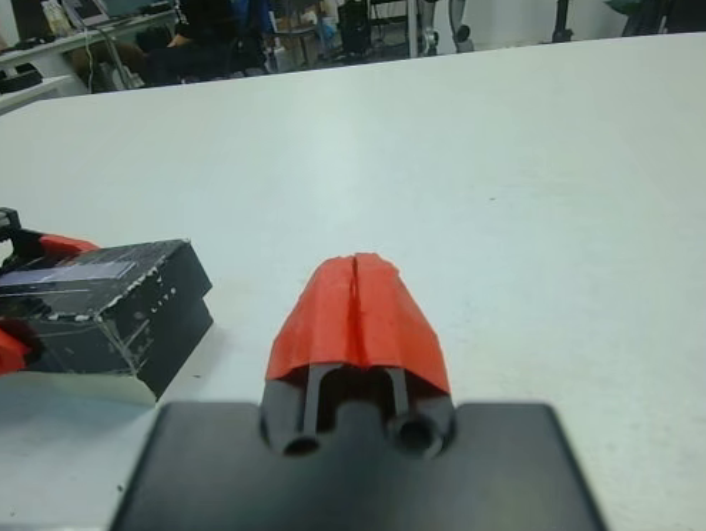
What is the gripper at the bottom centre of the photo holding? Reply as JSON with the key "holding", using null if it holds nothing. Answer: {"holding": null}
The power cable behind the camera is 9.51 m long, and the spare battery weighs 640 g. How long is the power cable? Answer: 9.51 m
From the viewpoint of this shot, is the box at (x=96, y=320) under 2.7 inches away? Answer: No
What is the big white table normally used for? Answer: Putting things on or working at
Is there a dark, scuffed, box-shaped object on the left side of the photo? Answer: Yes, there is.
